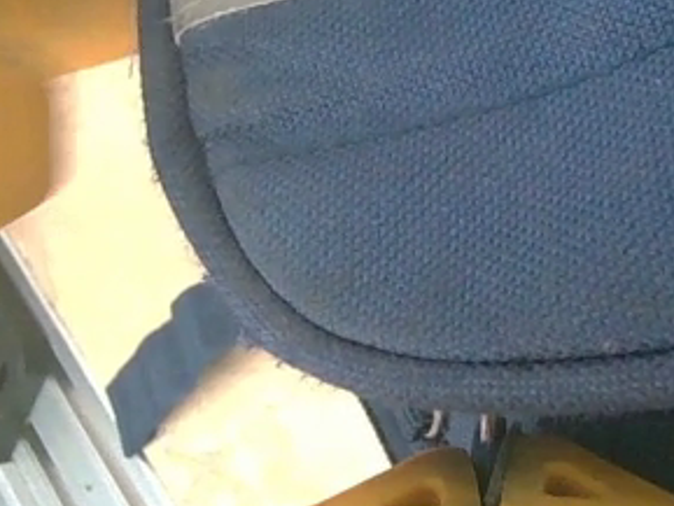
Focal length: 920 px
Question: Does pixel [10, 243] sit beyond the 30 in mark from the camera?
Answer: no

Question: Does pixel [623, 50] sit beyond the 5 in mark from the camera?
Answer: no

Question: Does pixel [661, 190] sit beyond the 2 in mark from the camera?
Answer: yes

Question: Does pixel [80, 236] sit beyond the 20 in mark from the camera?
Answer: no

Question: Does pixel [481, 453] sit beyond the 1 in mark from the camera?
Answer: yes

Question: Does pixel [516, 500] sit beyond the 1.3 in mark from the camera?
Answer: yes

